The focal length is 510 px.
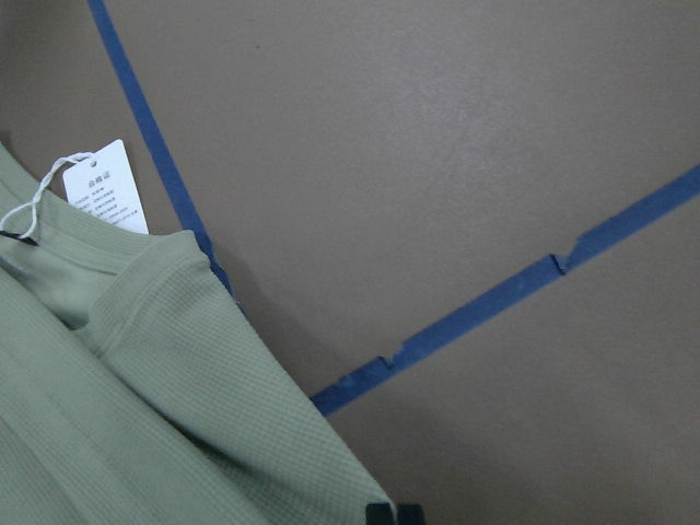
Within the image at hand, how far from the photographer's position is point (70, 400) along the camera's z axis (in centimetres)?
22.4

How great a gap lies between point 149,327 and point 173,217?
59mm

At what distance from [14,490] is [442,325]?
0.20 metres

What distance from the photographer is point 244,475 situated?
198mm

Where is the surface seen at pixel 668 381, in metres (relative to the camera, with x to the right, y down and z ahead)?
(0.110, 0.042, 0.175)

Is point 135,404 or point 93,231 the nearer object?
point 135,404

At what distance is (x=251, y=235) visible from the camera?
23.7cm

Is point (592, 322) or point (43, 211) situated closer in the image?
point (592, 322)

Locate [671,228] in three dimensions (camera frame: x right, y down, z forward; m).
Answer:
(0.121, -0.012, 0.191)

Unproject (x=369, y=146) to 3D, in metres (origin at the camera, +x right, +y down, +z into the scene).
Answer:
(0.008, -0.054, 0.237)

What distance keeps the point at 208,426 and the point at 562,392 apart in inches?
5.33

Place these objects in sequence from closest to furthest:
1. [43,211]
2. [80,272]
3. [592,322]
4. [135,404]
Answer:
[592,322], [135,404], [80,272], [43,211]

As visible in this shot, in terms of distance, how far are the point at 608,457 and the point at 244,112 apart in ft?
0.74

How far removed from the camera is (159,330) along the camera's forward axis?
222 mm

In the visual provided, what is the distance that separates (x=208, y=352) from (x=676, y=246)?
0.19 meters

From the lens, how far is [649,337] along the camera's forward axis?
0.18 meters

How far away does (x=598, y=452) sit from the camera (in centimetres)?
17.2

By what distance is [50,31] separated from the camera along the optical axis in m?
0.33

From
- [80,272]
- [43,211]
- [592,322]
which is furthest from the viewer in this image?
[43,211]

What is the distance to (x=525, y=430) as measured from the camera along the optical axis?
0.591 ft

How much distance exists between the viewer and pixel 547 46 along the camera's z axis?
0.756ft
